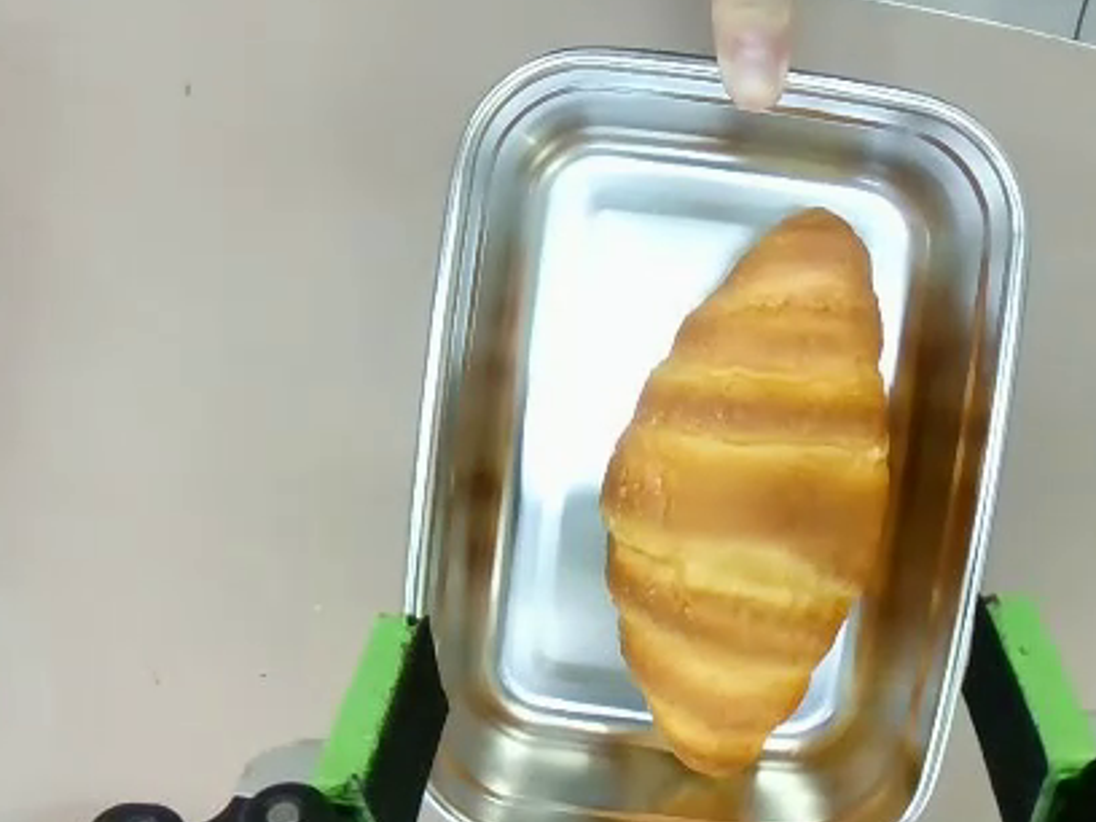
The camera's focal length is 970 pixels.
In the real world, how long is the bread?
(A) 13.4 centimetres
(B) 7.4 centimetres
(A) 13.4 centimetres
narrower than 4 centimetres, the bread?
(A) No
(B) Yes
(A) No
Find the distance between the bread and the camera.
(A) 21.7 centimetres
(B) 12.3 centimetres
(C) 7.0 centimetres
(A) 21.7 centimetres
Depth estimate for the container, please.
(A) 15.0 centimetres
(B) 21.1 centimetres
(B) 21.1 centimetres
